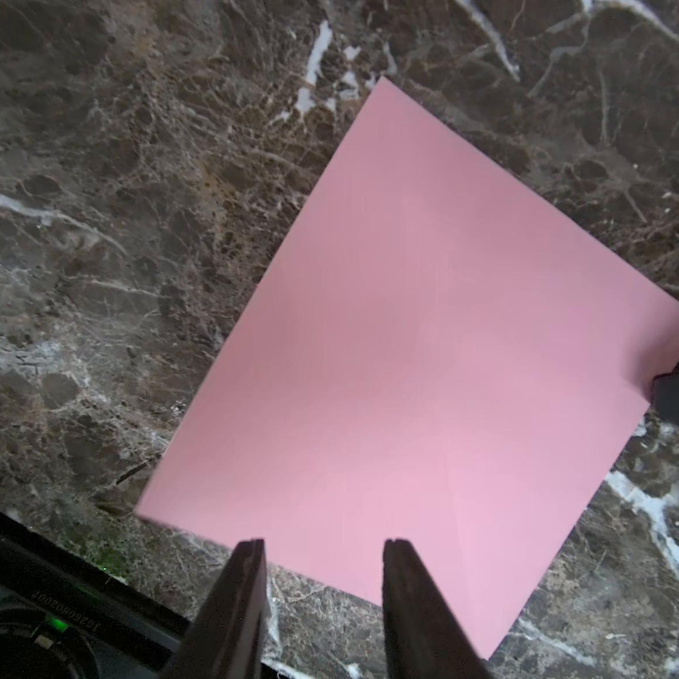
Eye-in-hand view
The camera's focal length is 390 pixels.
How far in front of the end effector tip, along its axis, is the pink paper at [421, 352]? 10.3cm along the approach axis.
to reach the pink paper at [421, 352] do the jaws go right? yes
